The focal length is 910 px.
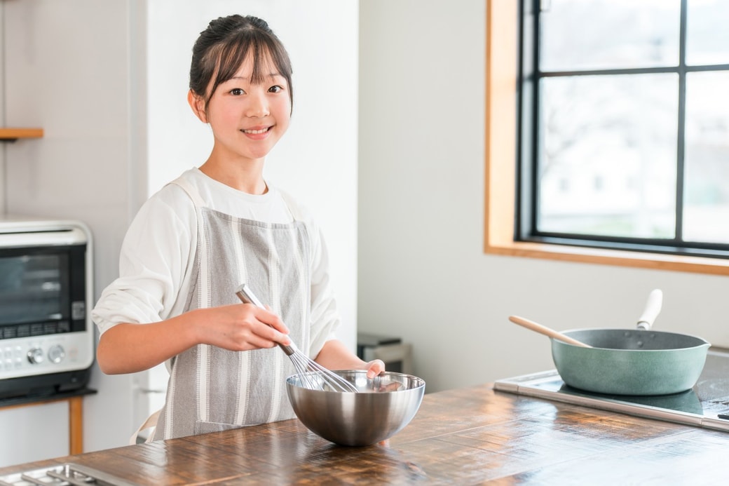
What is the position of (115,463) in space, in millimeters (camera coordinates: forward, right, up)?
(1167, -319, -282)

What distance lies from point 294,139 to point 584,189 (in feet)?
3.75

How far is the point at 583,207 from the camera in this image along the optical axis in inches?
127

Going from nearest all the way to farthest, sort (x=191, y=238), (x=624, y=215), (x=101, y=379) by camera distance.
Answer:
(x=191, y=238) < (x=101, y=379) < (x=624, y=215)

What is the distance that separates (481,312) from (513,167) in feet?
1.76

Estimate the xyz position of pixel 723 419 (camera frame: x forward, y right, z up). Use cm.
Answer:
(141, 55, -27)

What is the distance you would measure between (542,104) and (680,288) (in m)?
0.91

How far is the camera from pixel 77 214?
100 inches

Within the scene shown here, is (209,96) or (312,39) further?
(312,39)

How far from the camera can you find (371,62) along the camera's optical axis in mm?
3559

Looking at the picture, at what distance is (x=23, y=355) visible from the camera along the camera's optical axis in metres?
2.34

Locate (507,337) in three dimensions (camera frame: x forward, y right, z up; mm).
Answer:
(3162, 494, -328)

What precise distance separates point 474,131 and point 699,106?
75cm

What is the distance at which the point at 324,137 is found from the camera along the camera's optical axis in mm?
2748

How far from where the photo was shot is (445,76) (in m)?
3.31

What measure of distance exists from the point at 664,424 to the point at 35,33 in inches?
82.3

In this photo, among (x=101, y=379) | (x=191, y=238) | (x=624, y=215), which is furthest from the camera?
(x=624, y=215)

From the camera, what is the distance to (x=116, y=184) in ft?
7.83

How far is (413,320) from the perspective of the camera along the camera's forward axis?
3.48 metres

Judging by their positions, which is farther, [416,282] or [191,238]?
[416,282]

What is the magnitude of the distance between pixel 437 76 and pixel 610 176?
717mm

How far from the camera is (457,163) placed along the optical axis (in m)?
3.29

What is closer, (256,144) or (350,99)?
(256,144)
